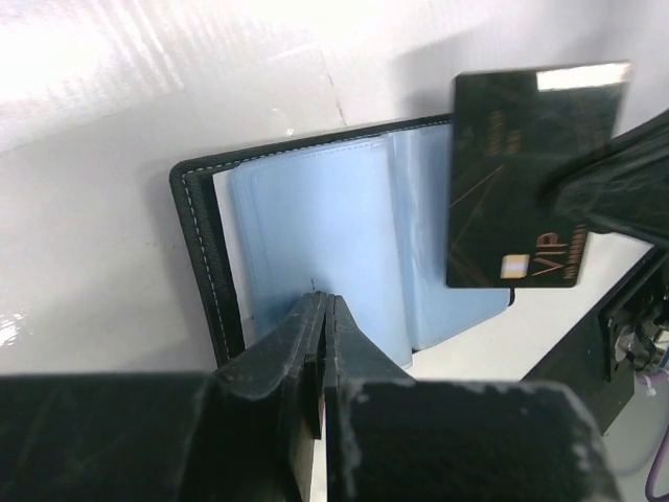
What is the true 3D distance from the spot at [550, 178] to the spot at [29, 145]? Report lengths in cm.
Roughly 15.9 cm in a straight line.

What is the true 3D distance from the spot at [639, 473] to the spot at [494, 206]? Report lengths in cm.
Roughly 44.3 cm in a straight line.

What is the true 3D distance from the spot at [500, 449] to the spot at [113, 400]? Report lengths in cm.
Roughly 3.0 cm in a straight line.

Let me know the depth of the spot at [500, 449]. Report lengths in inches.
It's about 1.2 in away.

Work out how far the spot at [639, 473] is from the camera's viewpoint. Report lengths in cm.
42.0 cm or so.

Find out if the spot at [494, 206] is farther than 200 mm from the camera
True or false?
false

